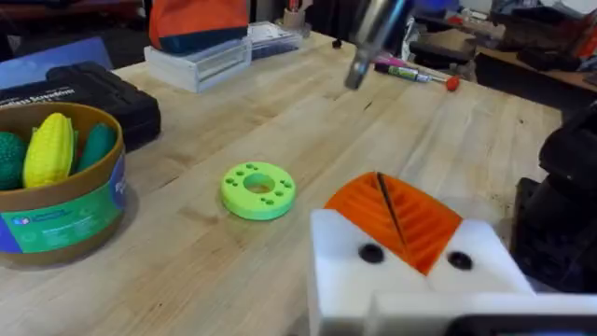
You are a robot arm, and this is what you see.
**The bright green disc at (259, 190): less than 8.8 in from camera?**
no

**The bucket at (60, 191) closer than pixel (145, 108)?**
yes

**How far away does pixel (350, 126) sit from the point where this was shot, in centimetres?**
around 58.6 cm

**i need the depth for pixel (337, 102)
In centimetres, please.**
around 65.6 cm

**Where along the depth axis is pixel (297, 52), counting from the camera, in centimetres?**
around 84.4 cm

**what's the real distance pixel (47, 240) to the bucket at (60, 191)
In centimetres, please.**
around 5.3 cm

